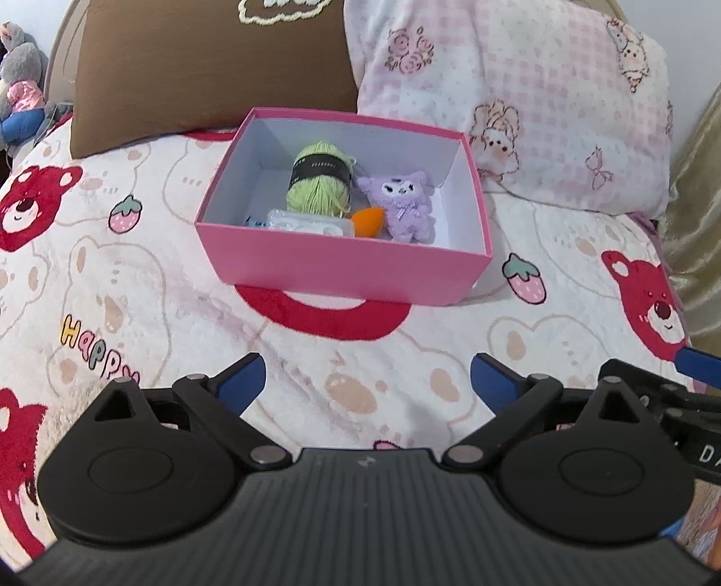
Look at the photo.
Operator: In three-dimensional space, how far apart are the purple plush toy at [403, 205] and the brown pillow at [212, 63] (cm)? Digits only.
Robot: 39.3
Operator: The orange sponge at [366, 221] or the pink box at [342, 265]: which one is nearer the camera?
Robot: pink box
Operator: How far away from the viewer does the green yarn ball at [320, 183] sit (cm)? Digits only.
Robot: 37.8
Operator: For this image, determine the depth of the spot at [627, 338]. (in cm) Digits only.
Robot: 38.2
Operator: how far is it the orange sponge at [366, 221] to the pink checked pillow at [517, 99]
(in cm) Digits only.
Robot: 31.4
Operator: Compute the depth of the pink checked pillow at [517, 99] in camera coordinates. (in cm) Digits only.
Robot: 42.8
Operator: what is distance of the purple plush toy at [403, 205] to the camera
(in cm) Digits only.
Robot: 42.0
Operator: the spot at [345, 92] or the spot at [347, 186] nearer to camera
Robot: spot at [347, 186]
